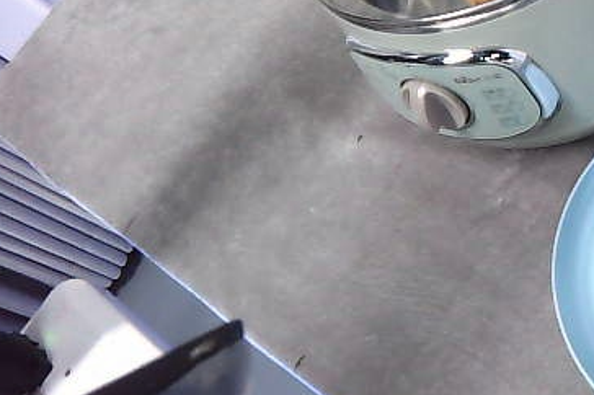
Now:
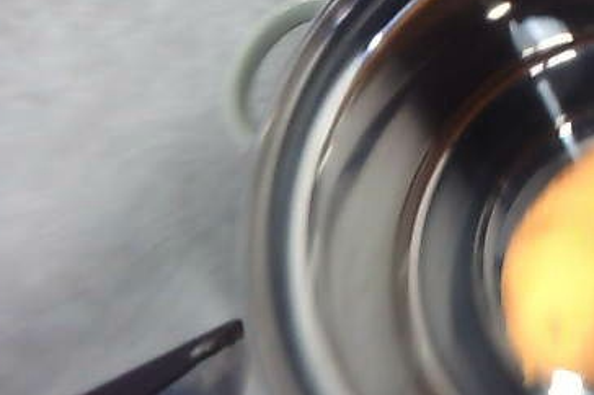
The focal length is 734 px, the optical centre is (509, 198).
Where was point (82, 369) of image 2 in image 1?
[204, 168]
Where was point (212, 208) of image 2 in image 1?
[283, 54]
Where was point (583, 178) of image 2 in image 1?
out of view
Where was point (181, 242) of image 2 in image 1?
[264, 79]
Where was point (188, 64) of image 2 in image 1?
out of view
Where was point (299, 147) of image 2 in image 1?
out of view
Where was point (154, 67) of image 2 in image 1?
out of view
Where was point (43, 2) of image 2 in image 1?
out of view
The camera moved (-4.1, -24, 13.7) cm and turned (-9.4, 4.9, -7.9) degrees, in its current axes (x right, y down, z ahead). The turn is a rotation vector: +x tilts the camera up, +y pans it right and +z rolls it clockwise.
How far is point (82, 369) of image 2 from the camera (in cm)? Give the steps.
Same point in image 1: (204, 168)
Lens distortion: small
Corrected for the turn = (204, 168) rotated by (9.4, -4.9, 7.9) degrees = (135, -8)
Parallax in y = -8 - 369 = -377 px
Pixels from centre = -8 - 198 = -206 px
Depth = (focal length × move down - pixels from centre × move ahead) / parallax = (734 × (-24) - (-206) × 13.7) / (-377) = (-17616 - (-2822.2)) / (-377) = -14793.8 / (-377) = 39.2 cm
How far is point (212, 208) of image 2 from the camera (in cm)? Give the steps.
Same point in image 1: (283, 54)
Lens distortion: small
Corrected for the turn = (283, 54) rotated by (9.4, -4.9, 7.9) degrees = (231, -120)
Parallax in y = -120 - 208 = -328 px
Pixels from centre = -120 - 198 = -318 px
Depth = (focal length × move down - pixels from centre × move ahead) / parallax = (734 × (-24) - (-318) × 13.7) / (-328) = (-17616 - (-4356.6)) / (-328) = -13259.4 / (-328) = 40.4 cm
